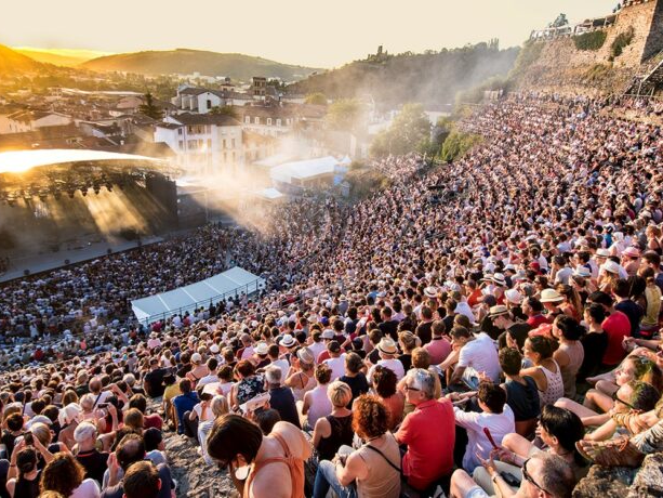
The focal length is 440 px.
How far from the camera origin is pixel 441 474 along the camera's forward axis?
335 centimetres

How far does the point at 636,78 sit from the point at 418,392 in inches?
1179

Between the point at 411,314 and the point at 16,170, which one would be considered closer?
the point at 411,314

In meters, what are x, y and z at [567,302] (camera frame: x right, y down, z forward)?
(2.90, 0.66, 5.35)

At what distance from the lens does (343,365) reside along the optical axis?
5156 mm

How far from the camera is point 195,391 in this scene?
6050 mm

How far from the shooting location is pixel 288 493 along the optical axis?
256 centimetres

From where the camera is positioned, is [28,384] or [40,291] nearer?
[28,384]

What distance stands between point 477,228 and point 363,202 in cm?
1618

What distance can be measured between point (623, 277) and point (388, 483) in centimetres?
433

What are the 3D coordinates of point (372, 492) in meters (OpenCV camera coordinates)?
(0.29, 1.73, 3.10)

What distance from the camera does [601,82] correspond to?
98.7 ft

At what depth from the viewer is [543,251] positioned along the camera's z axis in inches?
352

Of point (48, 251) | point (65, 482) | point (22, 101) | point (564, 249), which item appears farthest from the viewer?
point (22, 101)

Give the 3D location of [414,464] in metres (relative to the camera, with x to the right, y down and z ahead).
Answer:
(0.63, 1.64, 3.30)

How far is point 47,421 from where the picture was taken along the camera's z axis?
18.3ft

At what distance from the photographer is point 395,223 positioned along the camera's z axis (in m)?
23.1

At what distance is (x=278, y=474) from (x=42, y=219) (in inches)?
1250

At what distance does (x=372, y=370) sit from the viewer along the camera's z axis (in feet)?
13.1

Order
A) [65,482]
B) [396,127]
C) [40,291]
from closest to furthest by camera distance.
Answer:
[65,482] → [40,291] → [396,127]

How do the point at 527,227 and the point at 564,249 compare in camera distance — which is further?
the point at 527,227

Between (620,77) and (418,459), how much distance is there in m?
33.7

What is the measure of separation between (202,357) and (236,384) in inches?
134
